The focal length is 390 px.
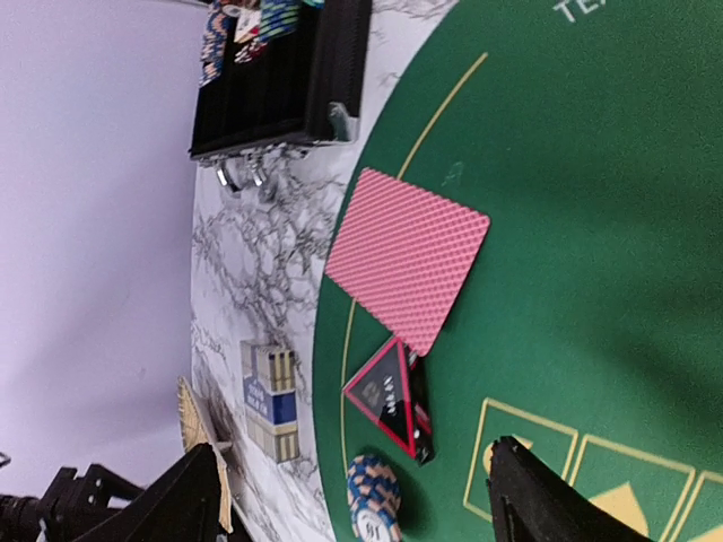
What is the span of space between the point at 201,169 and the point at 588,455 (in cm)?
53.6

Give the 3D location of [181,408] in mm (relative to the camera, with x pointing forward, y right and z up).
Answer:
(536, -264, -216)

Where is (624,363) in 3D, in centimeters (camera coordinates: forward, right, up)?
(10.0, 8.6, -3.0)

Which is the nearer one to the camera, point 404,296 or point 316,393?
point 404,296

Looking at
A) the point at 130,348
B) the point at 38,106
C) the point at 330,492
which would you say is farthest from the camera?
the point at 130,348

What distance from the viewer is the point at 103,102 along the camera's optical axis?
0.46 m

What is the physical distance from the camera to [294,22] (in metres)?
0.23

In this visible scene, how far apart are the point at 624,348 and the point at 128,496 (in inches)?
12.52

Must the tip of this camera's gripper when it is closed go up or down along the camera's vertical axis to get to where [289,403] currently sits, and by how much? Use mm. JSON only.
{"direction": "down", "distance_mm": 51}

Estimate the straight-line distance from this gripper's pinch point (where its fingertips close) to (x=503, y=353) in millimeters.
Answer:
76

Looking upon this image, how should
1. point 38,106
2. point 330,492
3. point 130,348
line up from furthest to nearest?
point 130,348, point 38,106, point 330,492

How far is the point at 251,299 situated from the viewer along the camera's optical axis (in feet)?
1.16

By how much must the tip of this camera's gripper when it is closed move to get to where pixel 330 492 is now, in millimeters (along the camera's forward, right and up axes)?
(150, -16, -107)

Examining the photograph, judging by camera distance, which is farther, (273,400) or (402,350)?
(273,400)

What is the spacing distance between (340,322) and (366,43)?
0.17 m

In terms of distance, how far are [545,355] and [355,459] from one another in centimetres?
13.2

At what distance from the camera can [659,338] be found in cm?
9.1

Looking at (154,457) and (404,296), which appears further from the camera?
(154,457)

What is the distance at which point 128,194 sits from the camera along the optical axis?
1.694 feet

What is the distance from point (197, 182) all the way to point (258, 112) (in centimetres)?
27.7

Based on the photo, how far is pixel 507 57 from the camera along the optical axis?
131mm

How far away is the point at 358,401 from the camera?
0.649 feet

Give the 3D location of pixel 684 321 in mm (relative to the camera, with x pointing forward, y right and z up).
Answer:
(85, 98, -16)

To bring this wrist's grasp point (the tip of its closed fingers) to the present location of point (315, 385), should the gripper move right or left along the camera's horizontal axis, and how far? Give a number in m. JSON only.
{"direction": "left", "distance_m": 0.026}

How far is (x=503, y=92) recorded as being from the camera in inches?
5.32

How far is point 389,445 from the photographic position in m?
0.19

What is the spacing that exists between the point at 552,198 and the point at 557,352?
5.4 cm
